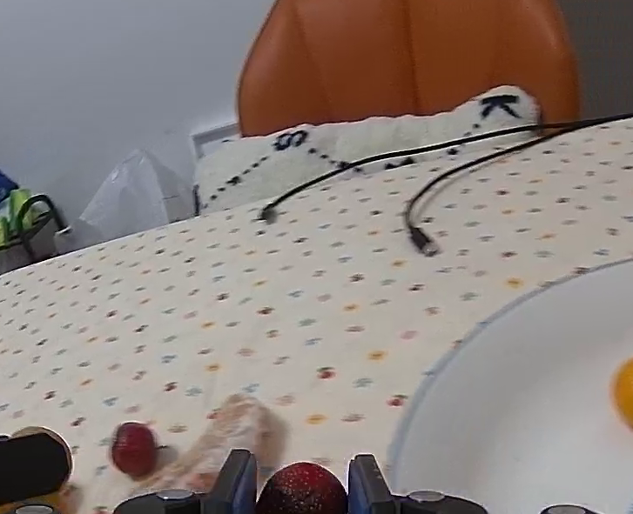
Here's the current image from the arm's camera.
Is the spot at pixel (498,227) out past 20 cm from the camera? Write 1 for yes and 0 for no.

1

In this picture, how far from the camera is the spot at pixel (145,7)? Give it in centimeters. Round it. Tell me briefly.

Roughly 164 cm.

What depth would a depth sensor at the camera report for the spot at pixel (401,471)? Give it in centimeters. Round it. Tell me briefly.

Maybe 19 cm.

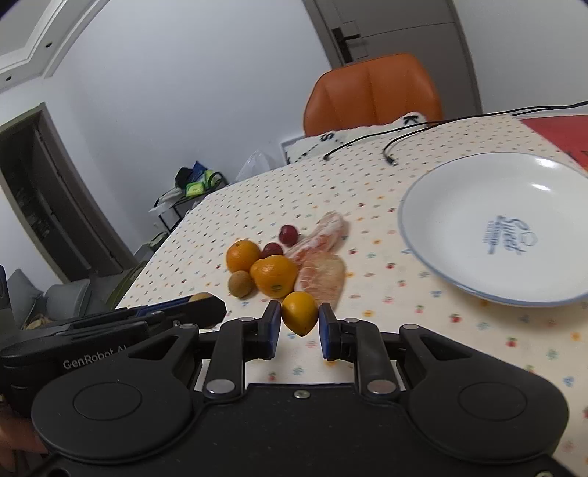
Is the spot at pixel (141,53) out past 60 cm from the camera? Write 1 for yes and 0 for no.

1

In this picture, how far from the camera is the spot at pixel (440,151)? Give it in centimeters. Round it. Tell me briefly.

Roughly 37 cm.

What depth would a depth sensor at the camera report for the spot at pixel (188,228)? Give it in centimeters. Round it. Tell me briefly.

Maybe 51 cm.

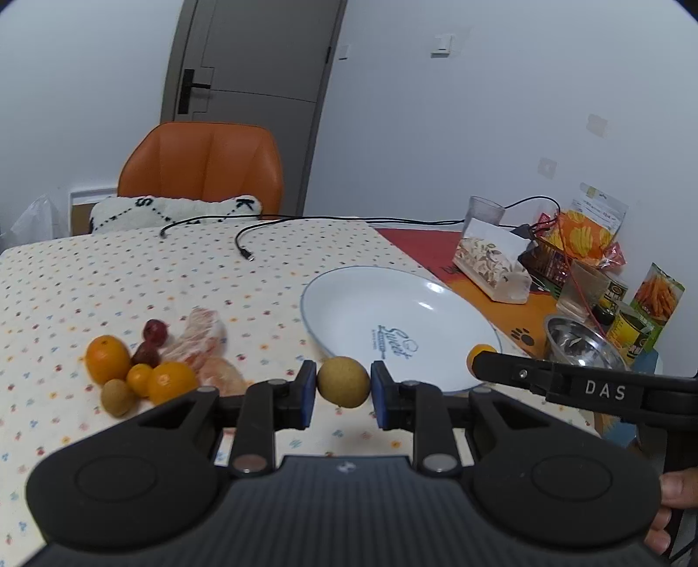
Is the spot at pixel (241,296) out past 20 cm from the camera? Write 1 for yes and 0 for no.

1

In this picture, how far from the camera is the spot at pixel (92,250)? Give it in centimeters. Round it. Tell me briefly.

Roughly 37 cm.

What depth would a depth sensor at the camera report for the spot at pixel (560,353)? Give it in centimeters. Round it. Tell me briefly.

Maybe 30 cm.

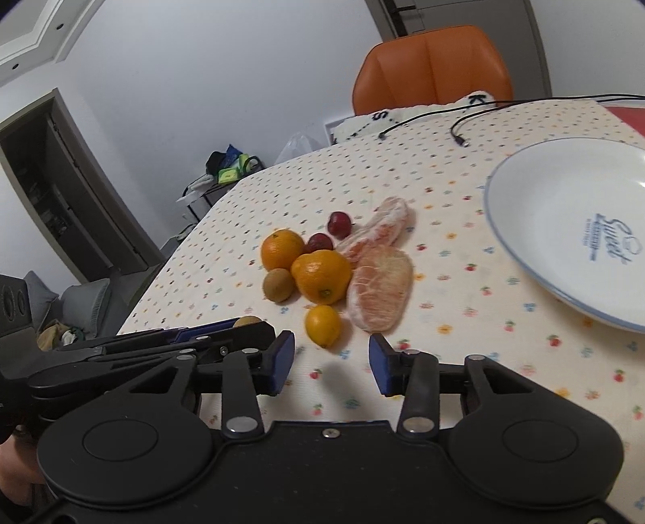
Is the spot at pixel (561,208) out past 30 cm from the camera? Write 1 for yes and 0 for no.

0

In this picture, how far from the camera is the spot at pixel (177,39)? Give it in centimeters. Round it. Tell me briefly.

Roughly 134 cm.

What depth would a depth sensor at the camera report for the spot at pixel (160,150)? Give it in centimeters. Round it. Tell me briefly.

Maybe 197 cm.

